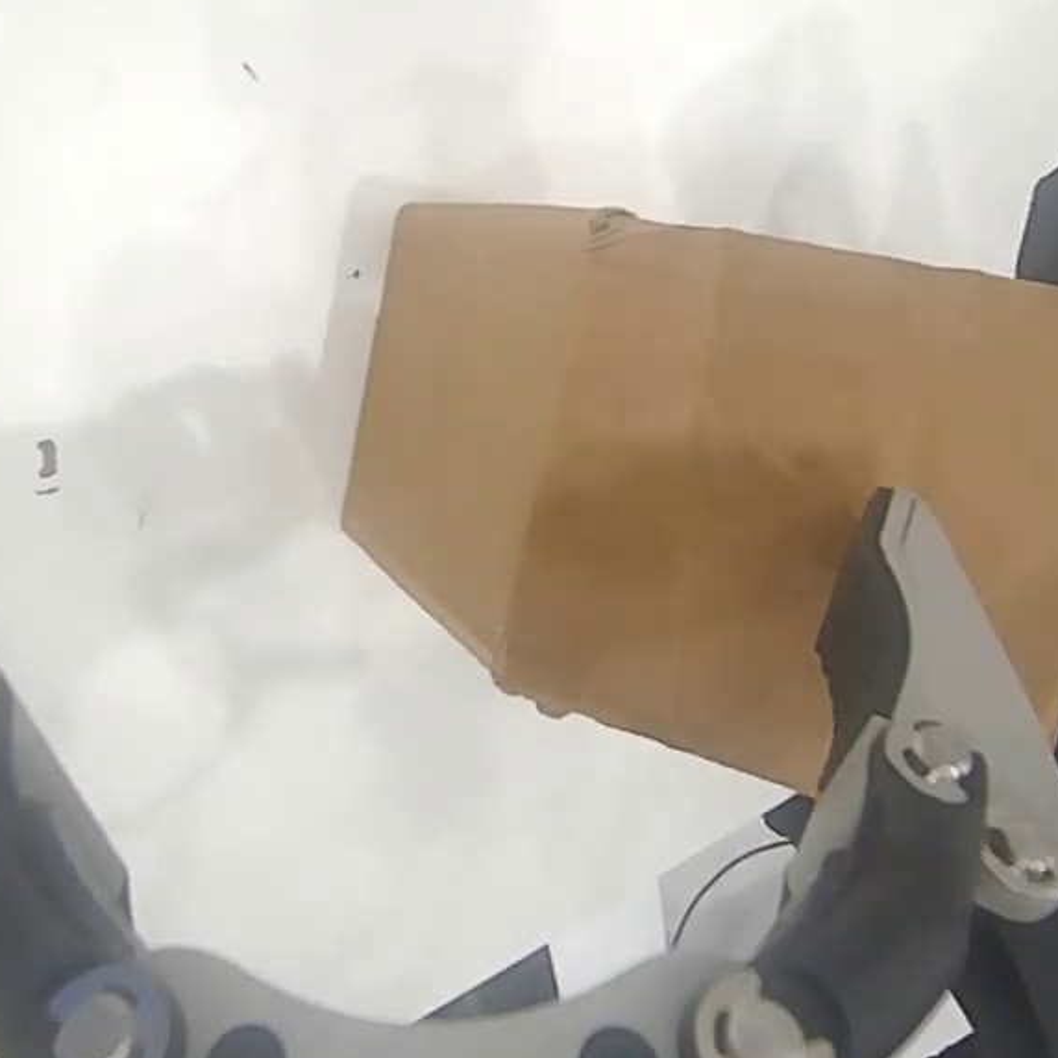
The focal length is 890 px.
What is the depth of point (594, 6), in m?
0.209
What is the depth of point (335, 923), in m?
0.249
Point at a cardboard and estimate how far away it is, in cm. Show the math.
Pixel: (629, 439)
Endpoints: (716, 758), (808, 245)
Apparent span = sqrt((808 - 716)**2 + (758 - 245)**2) = 521 px
Physical span ~ 7.9 cm
Distance = focal length * physical span / apparent span = 890 * 7.9 / 521 = 13.5 cm
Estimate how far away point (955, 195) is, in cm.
27.8
